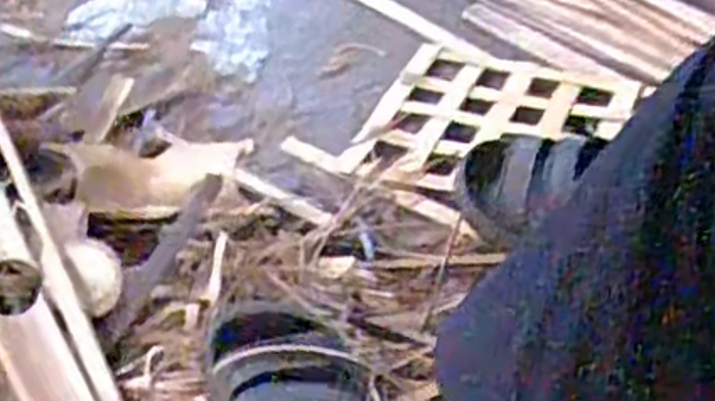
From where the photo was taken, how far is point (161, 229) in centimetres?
90.9

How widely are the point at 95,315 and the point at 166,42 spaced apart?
17.93 inches

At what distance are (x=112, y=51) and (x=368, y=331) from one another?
0.52m

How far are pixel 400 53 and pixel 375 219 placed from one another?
0.26m

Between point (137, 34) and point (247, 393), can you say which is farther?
point (137, 34)

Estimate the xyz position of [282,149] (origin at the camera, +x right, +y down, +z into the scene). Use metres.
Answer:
(-0.074, -0.050, 1.015)

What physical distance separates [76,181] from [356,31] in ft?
1.22

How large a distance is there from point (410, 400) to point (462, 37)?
514 millimetres

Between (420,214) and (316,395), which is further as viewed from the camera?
(420,214)

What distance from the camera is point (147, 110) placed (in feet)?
3.52

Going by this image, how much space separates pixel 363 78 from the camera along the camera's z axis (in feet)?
3.58

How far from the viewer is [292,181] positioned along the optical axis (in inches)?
38.64

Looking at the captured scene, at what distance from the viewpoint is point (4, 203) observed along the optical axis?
2.718ft

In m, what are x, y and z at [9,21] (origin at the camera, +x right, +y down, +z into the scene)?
(-0.394, -0.203, 1.173)

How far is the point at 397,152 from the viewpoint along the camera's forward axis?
0.99 meters

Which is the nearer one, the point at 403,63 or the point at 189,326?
the point at 189,326

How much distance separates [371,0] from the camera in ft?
3.91

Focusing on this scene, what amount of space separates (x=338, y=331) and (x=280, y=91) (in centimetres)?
37.9

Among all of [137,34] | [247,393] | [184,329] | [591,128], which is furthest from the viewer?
[137,34]

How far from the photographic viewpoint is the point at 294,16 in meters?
1.19

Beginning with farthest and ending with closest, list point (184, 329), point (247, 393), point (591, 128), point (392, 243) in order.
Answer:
point (591, 128) > point (392, 243) > point (184, 329) > point (247, 393)

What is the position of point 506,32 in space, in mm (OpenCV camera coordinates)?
(164, -184, 1144)

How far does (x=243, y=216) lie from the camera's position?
0.92m
